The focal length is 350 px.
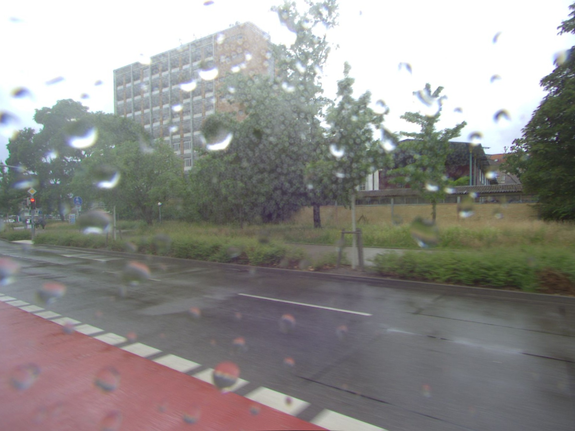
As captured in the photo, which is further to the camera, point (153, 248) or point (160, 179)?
point (160, 179)

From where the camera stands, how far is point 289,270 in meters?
10.7

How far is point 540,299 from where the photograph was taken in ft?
22.4

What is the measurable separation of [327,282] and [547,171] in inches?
553

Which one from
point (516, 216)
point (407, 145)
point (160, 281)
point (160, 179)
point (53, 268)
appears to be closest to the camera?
point (160, 281)

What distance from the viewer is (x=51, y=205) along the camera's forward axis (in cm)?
5511

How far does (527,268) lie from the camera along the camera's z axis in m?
7.24

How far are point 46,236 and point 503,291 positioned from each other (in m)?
25.5

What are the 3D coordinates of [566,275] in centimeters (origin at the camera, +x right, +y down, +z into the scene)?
(558, 115, 686)

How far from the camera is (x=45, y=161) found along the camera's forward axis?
179 feet

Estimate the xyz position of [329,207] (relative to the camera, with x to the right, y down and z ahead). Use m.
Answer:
(3.99, -0.75, 33.27)

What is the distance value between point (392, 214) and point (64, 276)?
83.2 ft

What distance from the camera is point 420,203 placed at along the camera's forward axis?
1139 inches

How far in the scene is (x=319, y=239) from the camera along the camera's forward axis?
1855 centimetres

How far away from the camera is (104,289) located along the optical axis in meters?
8.09

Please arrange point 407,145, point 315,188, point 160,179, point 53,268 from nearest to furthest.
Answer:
point 53,268, point 407,145, point 315,188, point 160,179

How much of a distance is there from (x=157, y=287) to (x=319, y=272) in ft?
14.4

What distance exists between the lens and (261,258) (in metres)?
11.7

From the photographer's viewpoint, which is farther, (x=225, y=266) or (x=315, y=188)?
(x=315, y=188)

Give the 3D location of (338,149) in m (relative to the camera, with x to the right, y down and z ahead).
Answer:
(1.45, -1.78, 9.89)

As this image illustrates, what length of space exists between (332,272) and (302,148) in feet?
49.1

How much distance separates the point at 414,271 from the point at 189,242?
876 centimetres

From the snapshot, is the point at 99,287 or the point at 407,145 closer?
the point at 99,287
